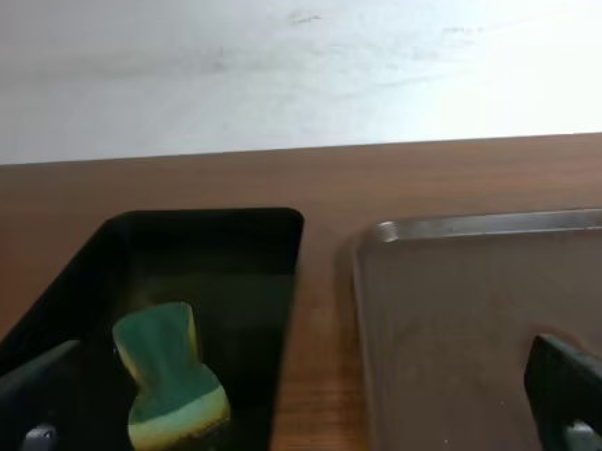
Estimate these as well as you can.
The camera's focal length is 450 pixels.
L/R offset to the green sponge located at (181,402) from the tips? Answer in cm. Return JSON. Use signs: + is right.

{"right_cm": -7.3}

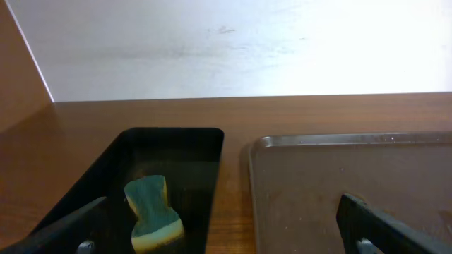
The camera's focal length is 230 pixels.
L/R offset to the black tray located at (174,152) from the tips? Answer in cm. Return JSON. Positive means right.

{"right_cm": -9.4}

